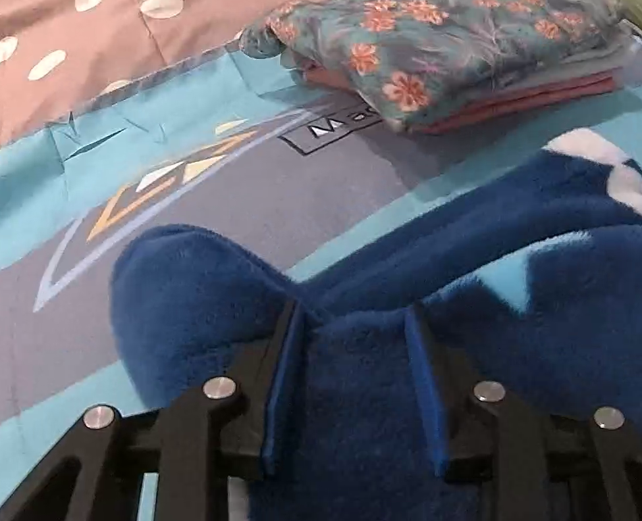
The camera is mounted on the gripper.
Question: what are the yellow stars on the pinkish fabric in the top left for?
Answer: They're off-white oval spots, not yellow stars; purpose looks decorative.

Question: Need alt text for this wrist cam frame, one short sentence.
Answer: A two-jaw gripper holds fuzzy blue fabric above a patterned bedsheet, with a folded floral cloth behind it.

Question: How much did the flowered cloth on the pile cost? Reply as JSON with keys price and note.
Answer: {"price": null, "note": "can't tell from the photo"}

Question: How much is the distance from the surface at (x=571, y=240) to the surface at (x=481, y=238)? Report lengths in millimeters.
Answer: 34 millimeters

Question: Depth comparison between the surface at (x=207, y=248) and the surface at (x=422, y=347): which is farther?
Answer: the surface at (x=207, y=248)

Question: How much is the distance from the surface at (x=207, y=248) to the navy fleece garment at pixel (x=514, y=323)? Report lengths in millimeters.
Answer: 107 millimeters

